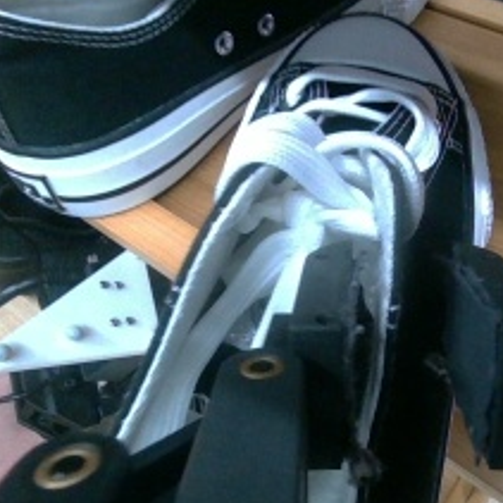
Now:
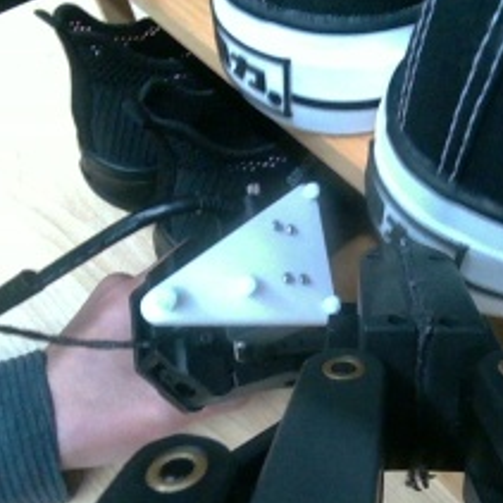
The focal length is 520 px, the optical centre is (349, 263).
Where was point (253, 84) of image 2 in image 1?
[33, 194]
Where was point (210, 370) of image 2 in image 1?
[77, 408]
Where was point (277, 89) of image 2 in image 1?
[46, 194]
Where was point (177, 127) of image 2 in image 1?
[26, 222]
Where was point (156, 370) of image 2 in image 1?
[34, 418]
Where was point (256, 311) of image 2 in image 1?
[84, 351]
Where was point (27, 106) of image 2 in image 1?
out of view
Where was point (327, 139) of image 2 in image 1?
[98, 219]
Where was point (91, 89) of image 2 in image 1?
out of view
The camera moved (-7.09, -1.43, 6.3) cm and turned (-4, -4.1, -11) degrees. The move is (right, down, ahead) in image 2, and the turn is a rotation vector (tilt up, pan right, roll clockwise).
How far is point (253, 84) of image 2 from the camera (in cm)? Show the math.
Match in image 1: (33, 194)
Lens distortion: small
Corrected for the turn = (33, 194) rotated by (4, 4.1, 11) degrees = (99, 106)
Disparity in x = 99 - 253 = -154 px
Pixels from centre = 99 - 349 = -250 px
Depth = (focal length · move right - pixels from centre · move ahead) / disparity = (520 · (-7.09) - (-250) · 6.3) / (-154) = (-3686.8 - (-1575)) / (-154) = -2111.8 / (-154) = 13.7 cm
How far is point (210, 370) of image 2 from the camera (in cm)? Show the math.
Match in image 1: (77, 408)
Lens distortion: small
Corrected for the turn = (77, 408) rotated by (4, 4.1, 11) degrees = (108, 317)
Disparity in x = 108 - 210 = -102 px
Pixels from centre = 108 - 349 = -241 px
Depth = (focal length · move right - pixels from centre · move ahead) / disparity = (520 · (-7.09) - (-241) · 6.3) / (-102) = (-3686.8 - (-1518.3)) / (-102) = -2168.5 / (-102) = 21.3 cm
